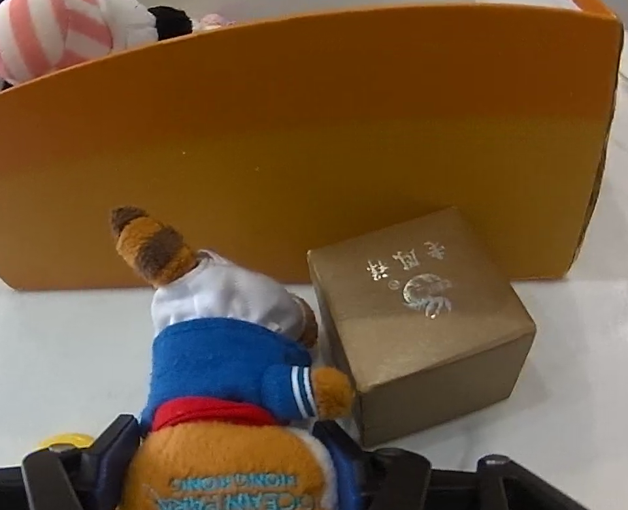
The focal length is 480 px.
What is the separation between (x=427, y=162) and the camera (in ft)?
0.53

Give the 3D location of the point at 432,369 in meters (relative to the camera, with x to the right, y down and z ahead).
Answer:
(0.035, 0.032, 0.137)

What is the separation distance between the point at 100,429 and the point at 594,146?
0.716 ft

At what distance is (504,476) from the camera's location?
0.08 metres

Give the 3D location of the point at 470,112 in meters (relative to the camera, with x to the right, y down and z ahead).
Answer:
(0.051, -0.045, 0.147)

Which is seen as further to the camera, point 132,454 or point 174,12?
point 174,12

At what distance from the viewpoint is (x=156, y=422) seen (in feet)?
0.33

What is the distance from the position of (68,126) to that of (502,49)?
14.8 centimetres

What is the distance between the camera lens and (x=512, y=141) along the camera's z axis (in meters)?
0.15

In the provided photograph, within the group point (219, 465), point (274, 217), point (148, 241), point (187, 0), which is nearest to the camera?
point (219, 465)

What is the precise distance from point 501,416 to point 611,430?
4.6 centimetres

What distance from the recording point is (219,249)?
0.20 metres

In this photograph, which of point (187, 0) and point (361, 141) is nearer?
point (361, 141)

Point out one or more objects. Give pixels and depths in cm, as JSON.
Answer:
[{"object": "gold box", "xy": [426, 323], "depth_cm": 14.6}]

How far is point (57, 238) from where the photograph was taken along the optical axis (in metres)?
0.21

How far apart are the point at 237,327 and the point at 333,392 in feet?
0.10

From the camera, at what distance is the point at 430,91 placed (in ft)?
0.47

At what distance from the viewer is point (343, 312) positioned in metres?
0.15
